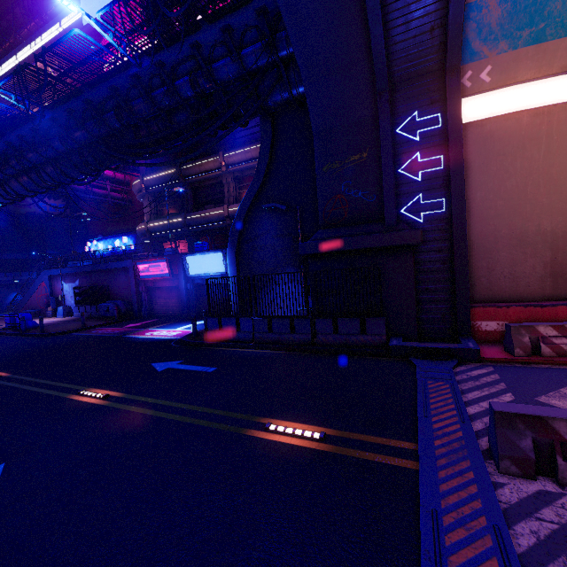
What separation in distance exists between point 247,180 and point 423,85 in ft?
58.7

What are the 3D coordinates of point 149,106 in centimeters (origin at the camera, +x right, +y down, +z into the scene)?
(-654, -862, 1382)

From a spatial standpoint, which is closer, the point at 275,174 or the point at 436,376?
the point at 436,376

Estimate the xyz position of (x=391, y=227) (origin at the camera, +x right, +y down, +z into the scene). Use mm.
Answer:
(3907, -2042, 10289)

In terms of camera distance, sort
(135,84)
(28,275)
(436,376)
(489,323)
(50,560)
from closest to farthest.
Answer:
(50,560)
(436,376)
(489,323)
(135,84)
(28,275)

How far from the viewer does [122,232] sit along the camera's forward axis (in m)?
43.2

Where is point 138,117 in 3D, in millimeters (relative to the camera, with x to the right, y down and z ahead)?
(-6814, -7814, 13336)

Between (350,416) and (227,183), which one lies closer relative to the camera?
(350,416)

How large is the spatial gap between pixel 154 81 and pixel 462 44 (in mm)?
12594

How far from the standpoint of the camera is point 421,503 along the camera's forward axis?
359 cm

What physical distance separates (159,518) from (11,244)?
5001 cm

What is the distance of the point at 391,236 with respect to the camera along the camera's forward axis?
32.5ft

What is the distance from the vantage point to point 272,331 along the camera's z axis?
11.6m

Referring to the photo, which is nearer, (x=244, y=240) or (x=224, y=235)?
(x=244, y=240)

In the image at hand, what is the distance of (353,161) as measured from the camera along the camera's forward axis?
1094 cm

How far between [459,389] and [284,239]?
1102 cm

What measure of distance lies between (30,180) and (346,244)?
2324cm

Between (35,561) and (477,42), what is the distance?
15009 mm

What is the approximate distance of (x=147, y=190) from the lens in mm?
29344

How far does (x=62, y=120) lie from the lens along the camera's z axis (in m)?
15.9

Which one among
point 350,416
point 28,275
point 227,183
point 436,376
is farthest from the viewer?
point 28,275

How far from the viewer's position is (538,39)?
848 cm

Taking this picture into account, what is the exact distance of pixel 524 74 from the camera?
29.2ft
